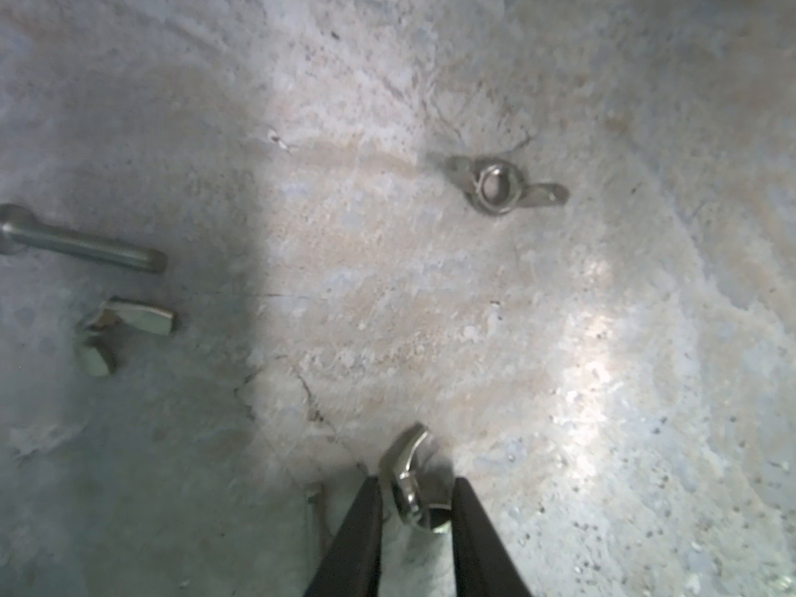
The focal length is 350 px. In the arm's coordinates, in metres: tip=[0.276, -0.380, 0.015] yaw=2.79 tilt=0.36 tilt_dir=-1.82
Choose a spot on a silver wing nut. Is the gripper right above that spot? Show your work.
Silver wing nut: pixel (405, 474)
Going straight down, the gripper lands at: (419, 474)
Gap right in the picture ~ -0.004 m
Gap up in the picture ~ 0.001 m
Picture right, in the arm's axes = (cos(yaw), sin(yaw)) = (cos(2.79), sin(2.79)) = (-0.939, 0.344)
Picture up, in the arm's axes = (-sin(yaw), cos(yaw)) = (-0.344, -0.939)
Move = gap right * picture right + gap up * picture up = -0.004 * (-0.939, 0.344) + 0.001 * (-0.344, -0.939) = (0.003, -0.002) m
Goal = tip + move = (0.276, -0.380) + (0.003, -0.002) = (0.279, -0.382) m
Length of the move = sqrt(0.003**2 + (-0.002)**2) = 0.004 m
Lined up (within 0.02 m)? 0.004 < 0.02, so yes
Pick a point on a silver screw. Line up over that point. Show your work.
Silver screw: pixel (68, 241)
Going straight down, the gripper lands at: (419, 474)
Gap right in the picture ~ -0.092 m
Gap up in the picture ~ 0.062 m
Picture right, in the arm's axes = (cos(yaw), sin(yaw)) = (cos(2.79), sin(2.79)) = (-0.939, 0.344)
Picture up, in the arm's axes = (-sin(yaw), cos(yaw)) = (-0.344, -0.939)
Move = gap right * picture right + gap up * picture up = -0.092 * (-0.939, 0.344) + 0.062 * (-0.344, -0.939) = (0.065, -0.090) m
Goal = tip + move = (0.276, -0.380) + (0.065, -0.090) = (0.341, -0.470) m
Length of the move = sqrt(0.065**2 + (-0.090)**2) = 0.111 m
Lined up already (within 0.02 m)? 0.111 >= 0.02, so no
